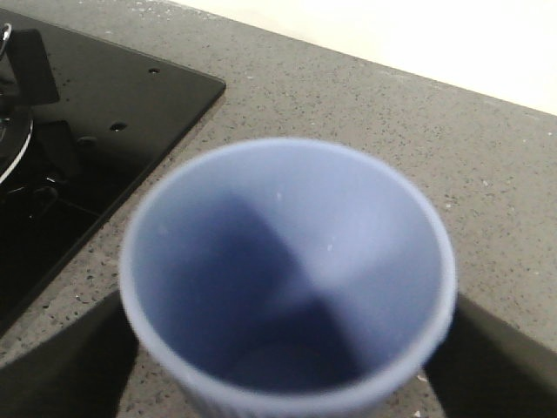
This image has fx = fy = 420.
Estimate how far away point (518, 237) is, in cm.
27.2
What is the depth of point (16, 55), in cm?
24.8
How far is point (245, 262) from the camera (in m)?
0.140
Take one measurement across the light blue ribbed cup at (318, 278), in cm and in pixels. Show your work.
Physical span ≈ 7.3 cm
Endpoints: (121, 278), (455, 278)
Apparent span = 455 - 121 = 334 px
